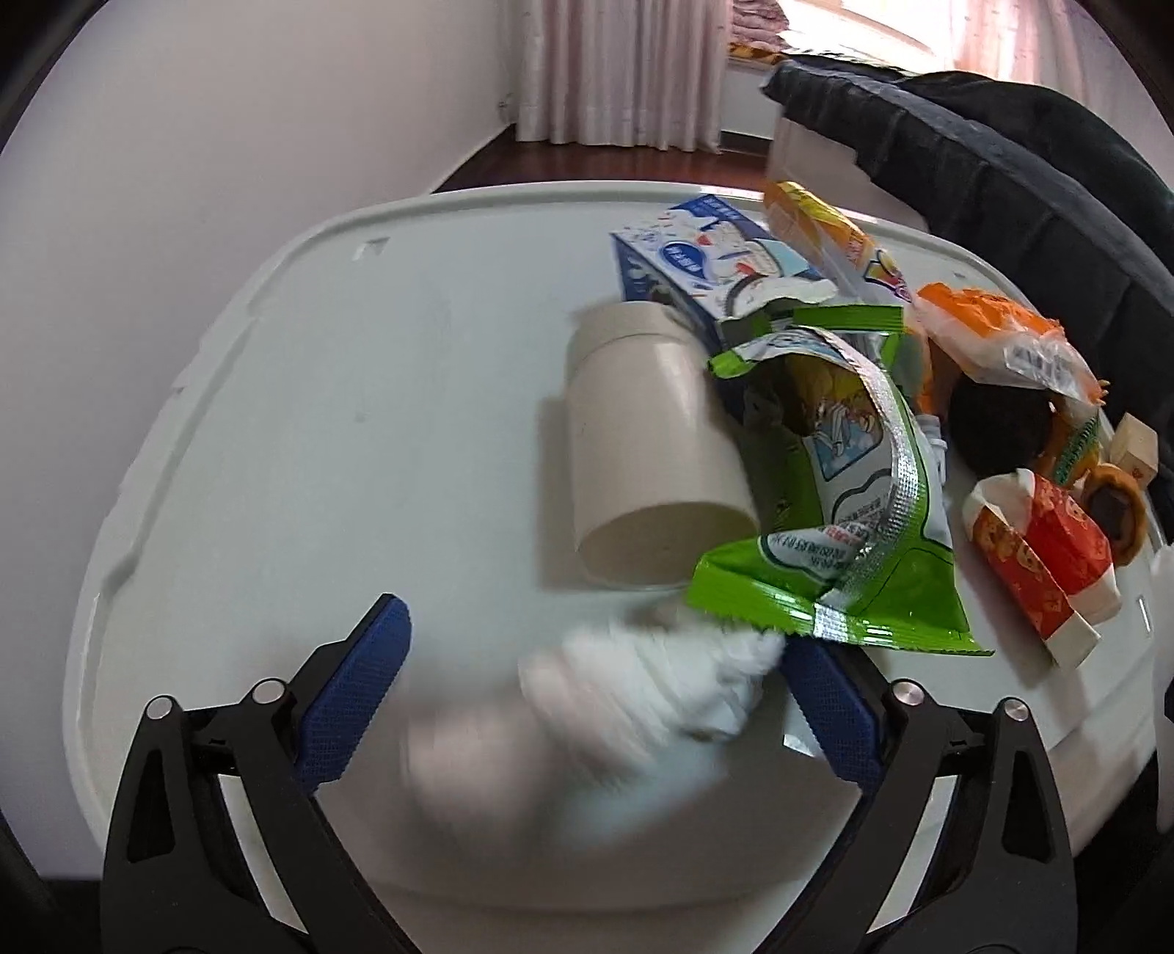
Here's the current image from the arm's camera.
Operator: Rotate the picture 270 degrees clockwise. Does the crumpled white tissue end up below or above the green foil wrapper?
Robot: Below
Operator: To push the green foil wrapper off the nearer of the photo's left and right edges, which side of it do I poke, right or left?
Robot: Left
